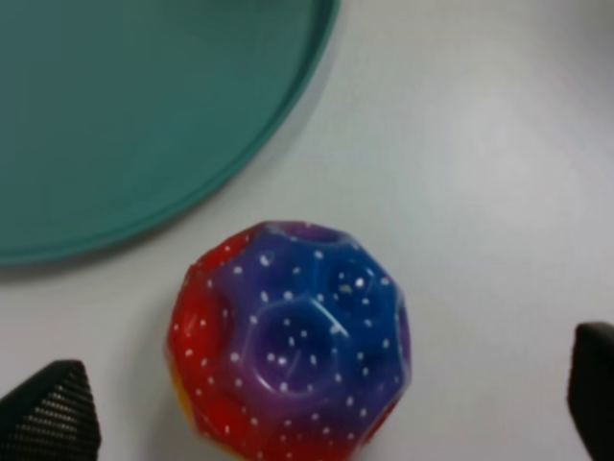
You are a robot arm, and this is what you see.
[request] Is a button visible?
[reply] nope
[request] Range to the surface at 147,99? Roughly is fine. Write numbers in words.
[reply] two hundred millimetres
[request] Can you see the ball?
[reply] yep
